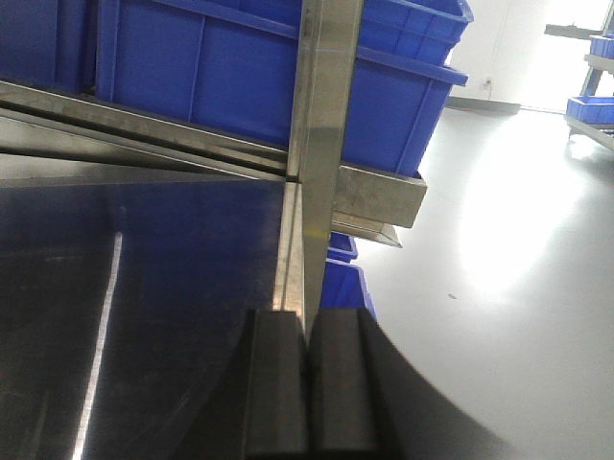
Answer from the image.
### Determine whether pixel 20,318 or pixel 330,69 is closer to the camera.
Pixel 20,318

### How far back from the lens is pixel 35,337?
Approximately 29.4 centimeters

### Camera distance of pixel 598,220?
Approximately 262.5 centimeters

